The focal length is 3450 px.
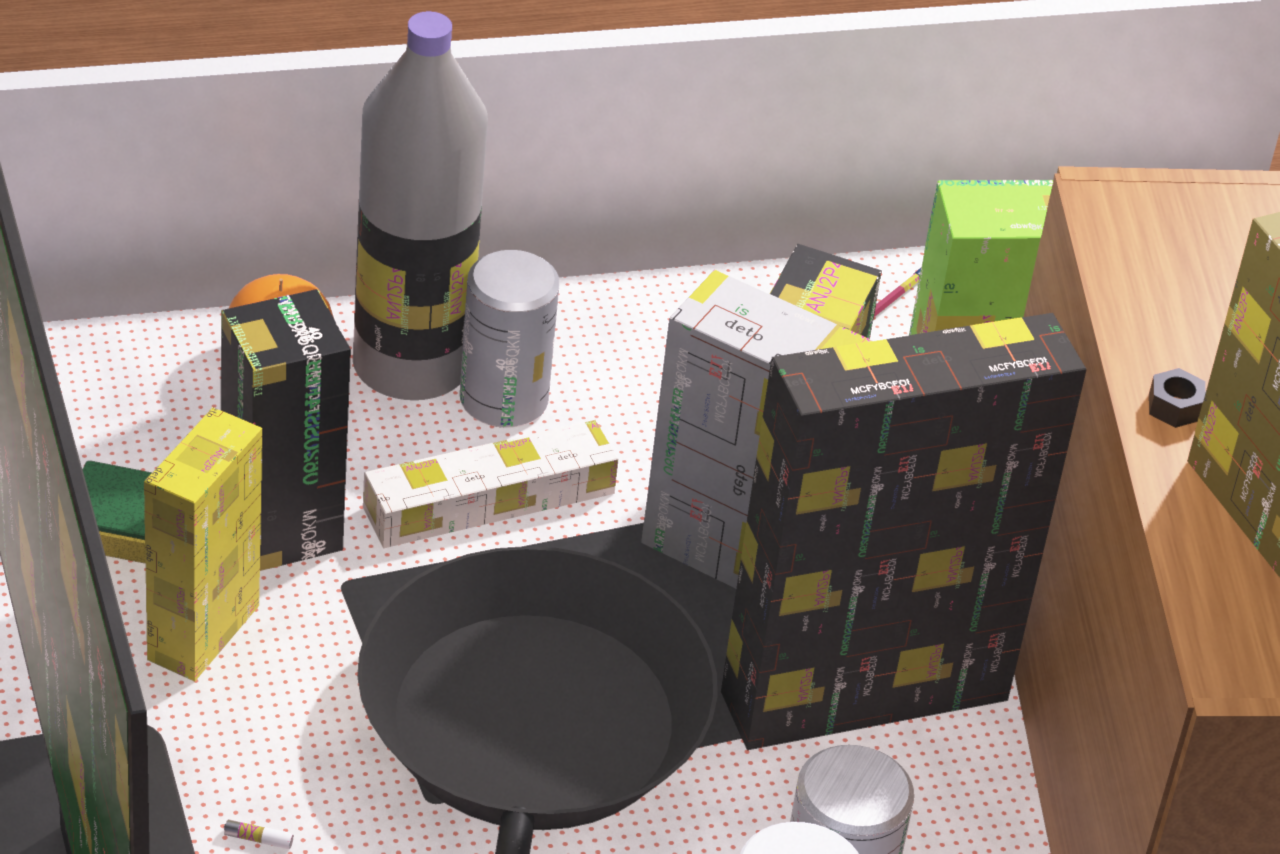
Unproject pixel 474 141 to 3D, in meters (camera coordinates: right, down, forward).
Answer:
(-0.115, -0.198, 2.400)

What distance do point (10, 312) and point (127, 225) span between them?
2.136 feet

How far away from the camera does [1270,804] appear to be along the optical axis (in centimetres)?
200.5

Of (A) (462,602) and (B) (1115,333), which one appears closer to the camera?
(B) (1115,333)

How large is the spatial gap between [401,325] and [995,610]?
1.616 feet

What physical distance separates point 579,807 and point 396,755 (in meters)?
0.128

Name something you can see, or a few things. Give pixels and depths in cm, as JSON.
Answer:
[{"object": "nut", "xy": [1180, 389], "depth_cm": 213.6}, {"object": "battery", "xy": [258, 834], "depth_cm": 222.2}]

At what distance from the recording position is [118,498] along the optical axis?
2402 mm

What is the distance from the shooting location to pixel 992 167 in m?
2.757

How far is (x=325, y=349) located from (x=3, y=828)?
37.6 centimetres

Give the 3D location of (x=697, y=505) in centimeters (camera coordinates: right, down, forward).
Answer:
(4.0, 5.5, 240.1)

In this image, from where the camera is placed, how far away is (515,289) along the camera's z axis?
245.8cm

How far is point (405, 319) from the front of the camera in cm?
248.9

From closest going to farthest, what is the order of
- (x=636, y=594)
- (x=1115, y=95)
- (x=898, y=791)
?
(x=898, y=791) → (x=636, y=594) → (x=1115, y=95)

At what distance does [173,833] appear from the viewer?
2216 mm

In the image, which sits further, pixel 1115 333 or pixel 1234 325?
pixel 1115 333

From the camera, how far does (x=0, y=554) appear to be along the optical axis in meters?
2.238

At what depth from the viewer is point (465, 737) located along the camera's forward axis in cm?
230.4
